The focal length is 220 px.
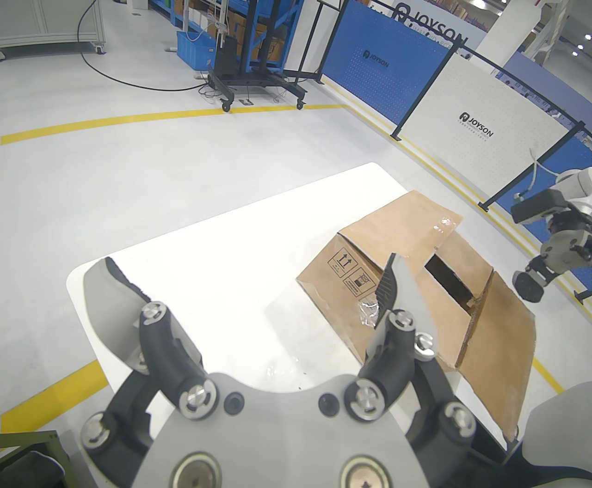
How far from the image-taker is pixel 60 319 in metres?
0.770

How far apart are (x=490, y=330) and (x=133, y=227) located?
51.16 inches

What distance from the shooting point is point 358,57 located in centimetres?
275.7

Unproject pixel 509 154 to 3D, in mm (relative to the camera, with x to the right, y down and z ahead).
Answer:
(2380, -982, 2138)

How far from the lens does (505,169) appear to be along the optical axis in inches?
87.30

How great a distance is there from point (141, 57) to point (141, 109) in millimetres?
1140

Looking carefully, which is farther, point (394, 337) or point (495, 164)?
point (495, 164)

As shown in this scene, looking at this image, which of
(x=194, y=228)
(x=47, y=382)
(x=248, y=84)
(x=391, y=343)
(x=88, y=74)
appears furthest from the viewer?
(x=248, y=84)

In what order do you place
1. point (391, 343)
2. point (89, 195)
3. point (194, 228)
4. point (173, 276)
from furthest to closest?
point (89, 195) > point (194, 228) > point (173, 276) > point (391, 343)

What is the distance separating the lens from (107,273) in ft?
0.268

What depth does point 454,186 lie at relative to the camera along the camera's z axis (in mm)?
2617

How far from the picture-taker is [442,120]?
2438mm

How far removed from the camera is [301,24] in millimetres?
2592

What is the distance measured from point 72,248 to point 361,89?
353.7 cm

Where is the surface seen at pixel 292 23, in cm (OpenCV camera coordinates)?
(11.5, -263.3, 244.0)

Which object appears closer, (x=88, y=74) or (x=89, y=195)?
(x=89, y=195)

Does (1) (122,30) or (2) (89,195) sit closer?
(2) (89,195)

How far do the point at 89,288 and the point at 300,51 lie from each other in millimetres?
3858

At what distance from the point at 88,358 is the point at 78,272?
2.183ft

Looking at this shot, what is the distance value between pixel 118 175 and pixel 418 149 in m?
3.205

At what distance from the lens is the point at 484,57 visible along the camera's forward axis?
197.7cm

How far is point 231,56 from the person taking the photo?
1978 millimetres

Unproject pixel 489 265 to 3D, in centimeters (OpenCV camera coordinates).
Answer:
(42.4, 3.5, 43.3)
